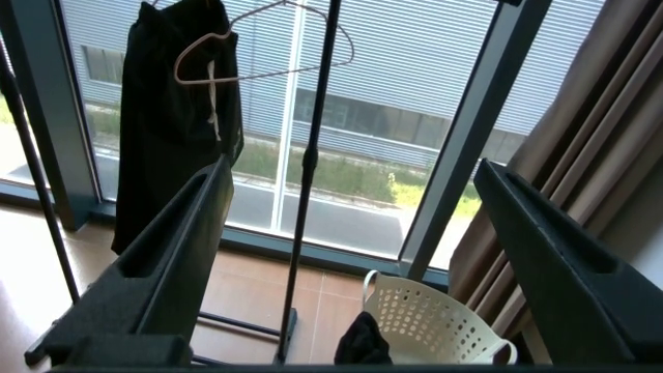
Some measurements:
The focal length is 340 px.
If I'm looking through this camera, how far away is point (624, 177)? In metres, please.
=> Around 0.846 m
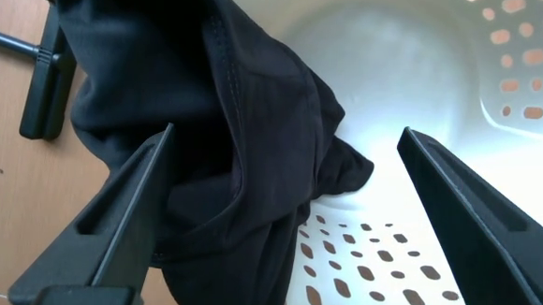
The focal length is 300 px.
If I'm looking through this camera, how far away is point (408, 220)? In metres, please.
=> Around 0.395 m
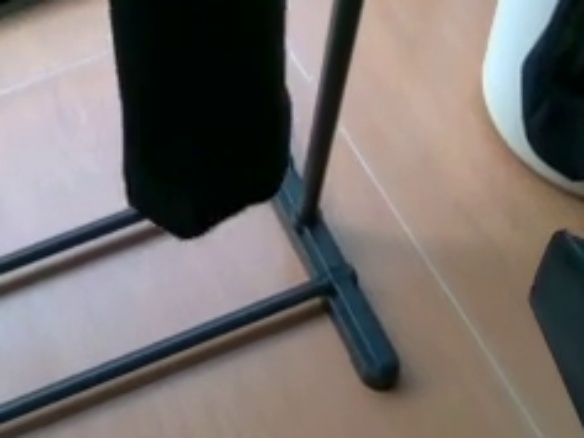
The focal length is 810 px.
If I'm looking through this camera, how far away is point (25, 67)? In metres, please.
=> Around 1.044 m
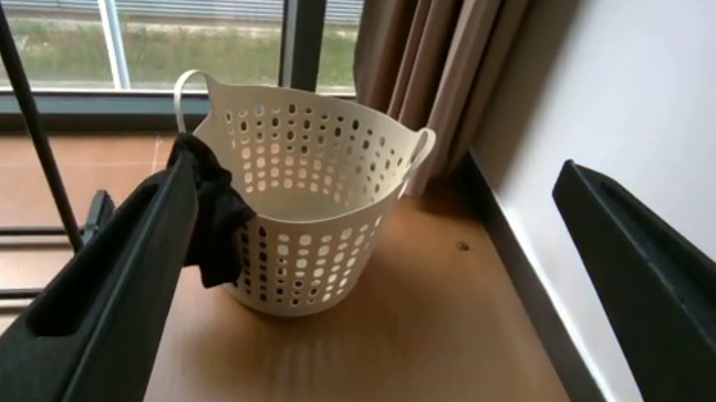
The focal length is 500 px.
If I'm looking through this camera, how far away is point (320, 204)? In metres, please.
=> Around 1.198 m
